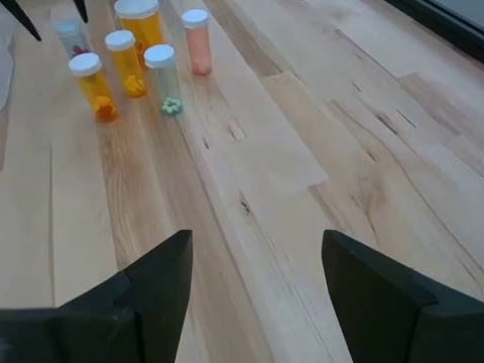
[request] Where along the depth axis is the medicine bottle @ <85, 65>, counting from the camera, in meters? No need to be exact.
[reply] 0.28 meters
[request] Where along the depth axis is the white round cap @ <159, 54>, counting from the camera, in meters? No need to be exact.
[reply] 0.28 meters
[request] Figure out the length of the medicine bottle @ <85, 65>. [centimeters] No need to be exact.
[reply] 6 centimeters
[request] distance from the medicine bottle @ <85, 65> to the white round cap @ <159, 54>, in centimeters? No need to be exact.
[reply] 6 centimeters
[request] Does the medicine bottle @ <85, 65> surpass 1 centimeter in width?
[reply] Yes
